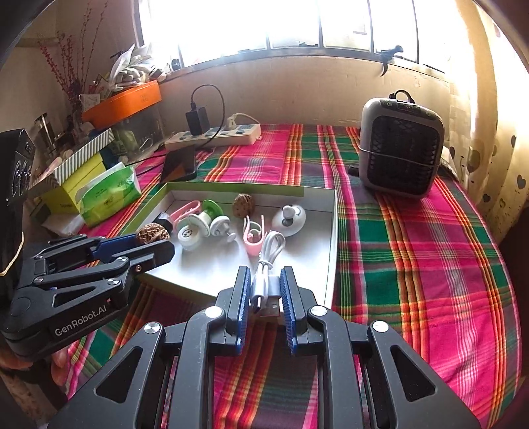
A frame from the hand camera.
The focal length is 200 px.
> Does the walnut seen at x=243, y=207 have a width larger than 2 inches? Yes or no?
No.
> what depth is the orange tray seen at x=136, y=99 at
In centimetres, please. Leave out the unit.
40.8
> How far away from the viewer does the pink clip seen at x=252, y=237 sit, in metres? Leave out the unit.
0.208
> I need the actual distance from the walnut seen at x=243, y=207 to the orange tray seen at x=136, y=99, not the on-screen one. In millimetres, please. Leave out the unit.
494
